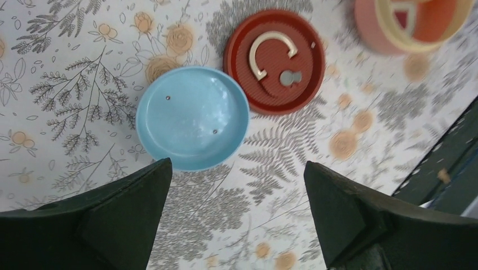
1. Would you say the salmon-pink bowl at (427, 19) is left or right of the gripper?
right
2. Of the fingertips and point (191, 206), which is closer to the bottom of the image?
point (191, 206)
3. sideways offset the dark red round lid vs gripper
4.0 cm to the right
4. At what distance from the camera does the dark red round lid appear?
26.5 cm
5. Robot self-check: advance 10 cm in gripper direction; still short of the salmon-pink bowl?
yes
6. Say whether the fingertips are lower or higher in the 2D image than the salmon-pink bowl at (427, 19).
lower
